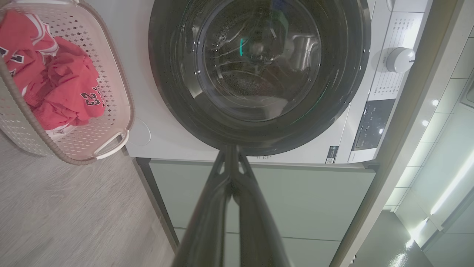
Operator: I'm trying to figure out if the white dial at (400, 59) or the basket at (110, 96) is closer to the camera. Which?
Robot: the white dial
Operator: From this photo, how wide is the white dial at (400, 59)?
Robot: approximately 6.2 cm
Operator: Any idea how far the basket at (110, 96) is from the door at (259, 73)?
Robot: approximately 40.5 cm
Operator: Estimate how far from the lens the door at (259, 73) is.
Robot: approximately 48.2 cm
